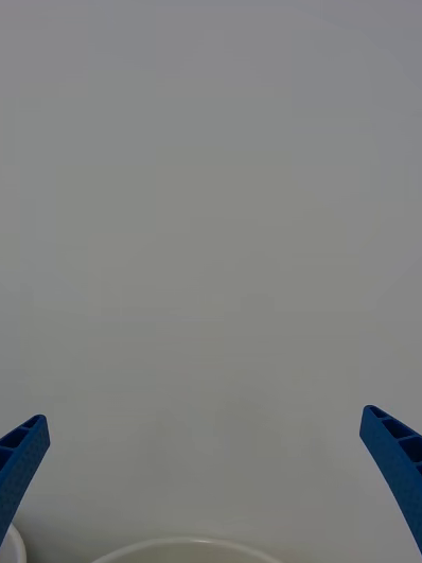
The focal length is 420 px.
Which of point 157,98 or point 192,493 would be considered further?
point 157,98

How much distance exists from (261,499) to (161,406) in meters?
0.104

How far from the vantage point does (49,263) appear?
34.7 centimetres

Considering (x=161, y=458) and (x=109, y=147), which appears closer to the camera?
(x=161, y=458)

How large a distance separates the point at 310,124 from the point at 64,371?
282mm

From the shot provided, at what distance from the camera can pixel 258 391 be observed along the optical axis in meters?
0.319

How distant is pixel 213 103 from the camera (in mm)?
352

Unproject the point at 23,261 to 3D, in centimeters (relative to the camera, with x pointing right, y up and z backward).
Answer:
(-15.7, 1.7, -34.8)

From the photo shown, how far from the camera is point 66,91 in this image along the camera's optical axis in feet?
1.198

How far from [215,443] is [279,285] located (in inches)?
5.21

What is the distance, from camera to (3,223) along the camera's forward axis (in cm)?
35.1

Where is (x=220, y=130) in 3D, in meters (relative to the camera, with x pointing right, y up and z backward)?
(0.007, 0.124, -0.350)

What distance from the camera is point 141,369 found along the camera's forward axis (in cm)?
33.1

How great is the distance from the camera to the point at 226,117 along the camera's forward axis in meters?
0.350

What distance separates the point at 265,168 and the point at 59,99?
0.189 m

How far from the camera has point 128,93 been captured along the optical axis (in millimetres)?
363

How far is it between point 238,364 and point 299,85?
22.8 centimetres

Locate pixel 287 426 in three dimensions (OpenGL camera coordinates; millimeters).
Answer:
(58, -111, -312)

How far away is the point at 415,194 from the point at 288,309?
0.129m

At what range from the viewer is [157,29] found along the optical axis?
1.181 feet

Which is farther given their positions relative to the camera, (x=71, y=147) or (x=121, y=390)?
(x=71, y=147)
